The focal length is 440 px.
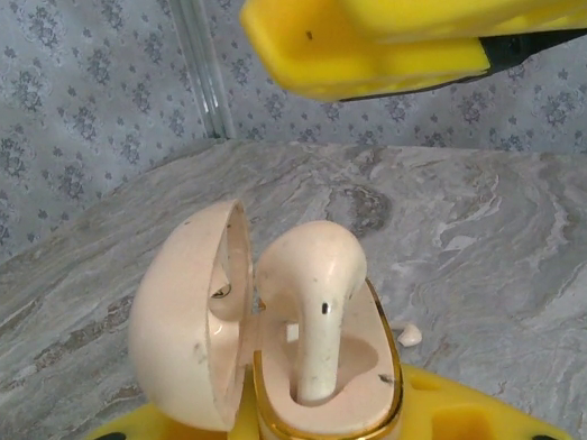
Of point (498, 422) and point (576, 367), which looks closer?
point (498, 422)

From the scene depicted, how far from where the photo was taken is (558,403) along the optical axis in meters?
0.267

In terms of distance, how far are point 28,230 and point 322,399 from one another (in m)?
0.634

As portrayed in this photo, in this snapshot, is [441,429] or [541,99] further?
[541,99]

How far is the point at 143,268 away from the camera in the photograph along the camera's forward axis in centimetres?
48.1

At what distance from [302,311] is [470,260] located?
0.372 metres

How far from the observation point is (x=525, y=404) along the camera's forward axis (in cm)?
27.0

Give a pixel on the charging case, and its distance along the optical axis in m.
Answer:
(287, 393), 0.065 m

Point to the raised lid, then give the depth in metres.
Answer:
(186, 320), 0.061 metres

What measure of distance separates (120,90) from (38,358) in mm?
446

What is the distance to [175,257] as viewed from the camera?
6.9 centimetres

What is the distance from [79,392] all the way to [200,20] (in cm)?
64.8

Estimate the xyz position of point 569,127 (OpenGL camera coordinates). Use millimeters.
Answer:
(391, 131, -598)

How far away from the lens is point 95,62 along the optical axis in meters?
0.656

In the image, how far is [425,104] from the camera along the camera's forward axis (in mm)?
681

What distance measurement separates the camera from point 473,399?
70 mm

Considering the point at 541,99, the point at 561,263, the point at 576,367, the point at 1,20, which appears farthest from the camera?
the point at 541,99

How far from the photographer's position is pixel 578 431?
0.249 meters

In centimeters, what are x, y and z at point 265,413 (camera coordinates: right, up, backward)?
(-0.4, -2.7, -6.2)
